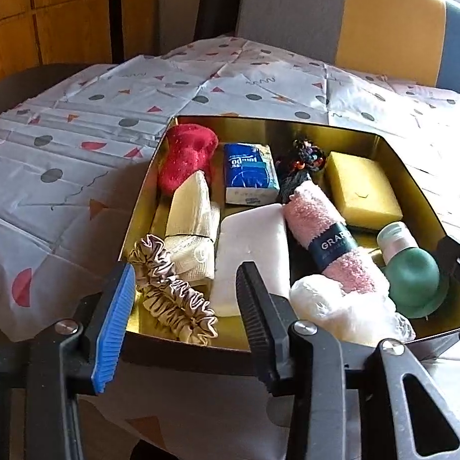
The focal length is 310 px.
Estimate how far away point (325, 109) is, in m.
0.52
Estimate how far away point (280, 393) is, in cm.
6.2
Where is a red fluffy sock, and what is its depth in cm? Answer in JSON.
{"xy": [187, 156], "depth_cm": 31.6}
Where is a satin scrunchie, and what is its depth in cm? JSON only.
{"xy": [176, 293], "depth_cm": 19.7}
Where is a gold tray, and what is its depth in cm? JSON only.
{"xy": [405, 192], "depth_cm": 27.2}
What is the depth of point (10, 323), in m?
0.21
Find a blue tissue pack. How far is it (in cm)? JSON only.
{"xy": [249, 173], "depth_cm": 30.1}
